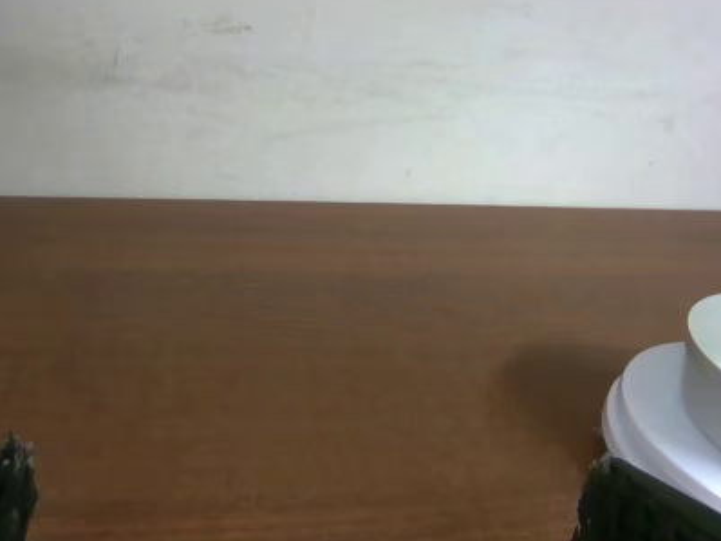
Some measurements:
* **depth to the point at (217, 353) (millimeters):** 392
* **depth excess of the point at (127, 194) over the point at (28, 33) (millimeters):** 84
* **line length the point at (313, 286) to the point at (80, 180) (millimeters):** 292
* **the point at (196, 391) z-depth (millimeters):** 357
* **the point at (313, 286) or the point at (38, 160) farther away:** point at (38, 160)
* **the point at (80, 180) camera distance (millimeters):** 586
* **3D distance between the point at (127, 194) and the point at (38, 160) (millimeters):** 92
